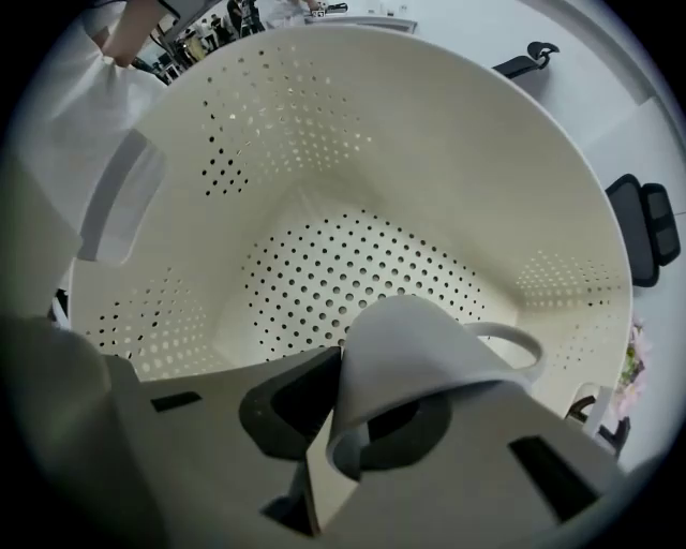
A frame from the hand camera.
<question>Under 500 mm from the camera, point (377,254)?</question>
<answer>yes</answer>
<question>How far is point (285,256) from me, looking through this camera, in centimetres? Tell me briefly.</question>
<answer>The range from the camera to point (285,256) is 39 cm.</answer>
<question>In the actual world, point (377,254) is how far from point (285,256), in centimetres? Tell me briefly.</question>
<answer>distance from point (377,254) to point (285,256) is roughly 23 cm</answer>
